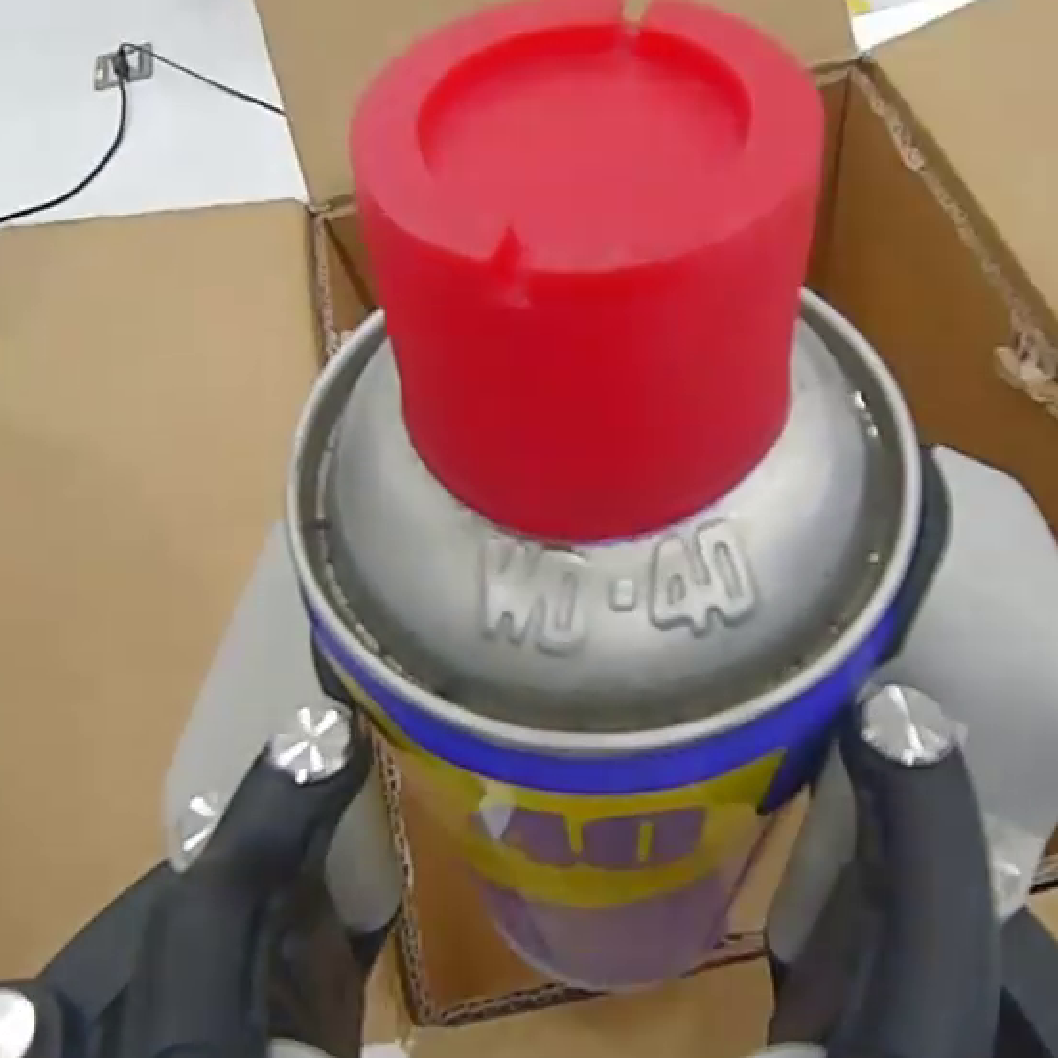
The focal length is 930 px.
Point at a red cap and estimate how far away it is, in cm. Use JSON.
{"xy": [589, 194], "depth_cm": 6.4}
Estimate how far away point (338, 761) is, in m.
0.091
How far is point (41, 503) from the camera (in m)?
0.291
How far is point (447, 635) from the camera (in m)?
0.085
